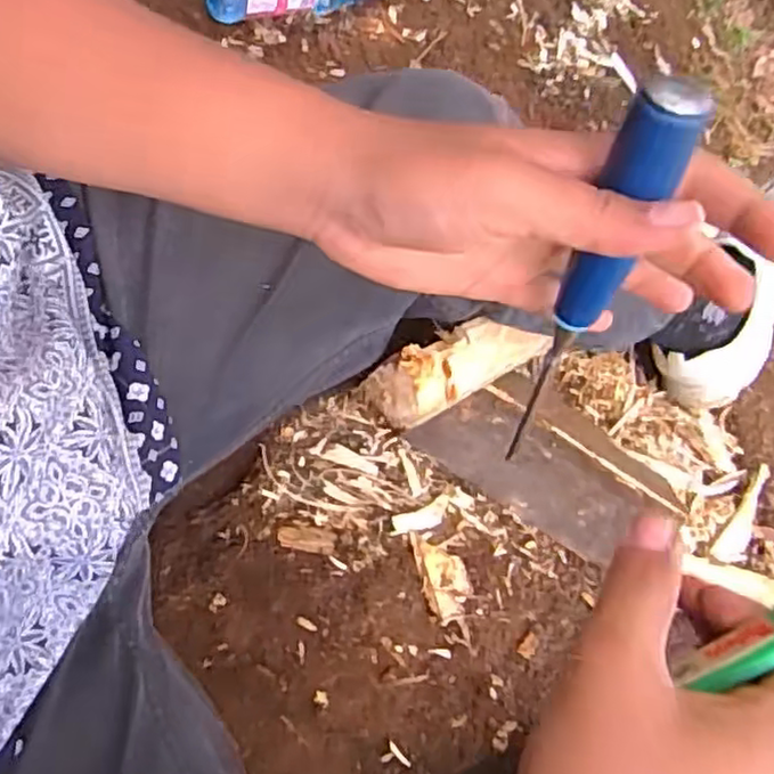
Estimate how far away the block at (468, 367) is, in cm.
62.4
